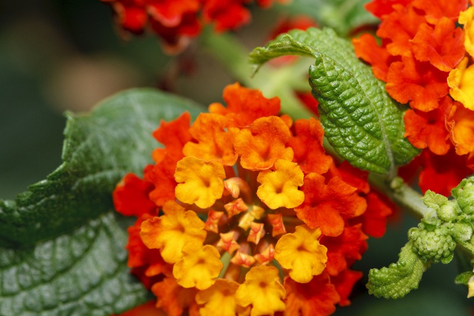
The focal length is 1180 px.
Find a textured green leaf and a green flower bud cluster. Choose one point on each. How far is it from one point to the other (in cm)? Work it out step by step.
Textured green leaf: pixel (65, 222), depth ≈ 18.4 cm
Green flower bud cluster: pixel (454, 222), depth ≈ 16.8 cm
Offset in the image plane ≈ 5.9 cm
Depth offset = 18.4 - 16.8 = 1.6 cm
Straight-line distance = √(offset in the image plane² + depth offset²) = √(5.9² + 1.6²) = 6.1 cm
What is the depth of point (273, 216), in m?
0.172
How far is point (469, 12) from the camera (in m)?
0.176
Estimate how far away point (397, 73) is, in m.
0.174
